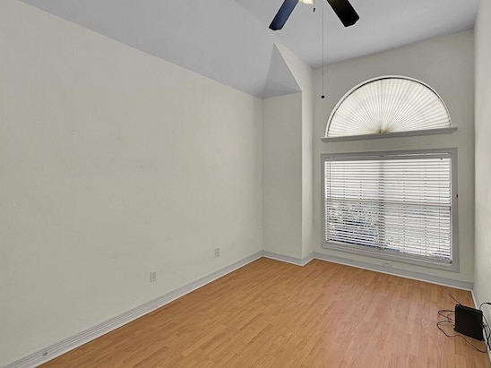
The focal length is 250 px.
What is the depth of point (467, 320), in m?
2.277
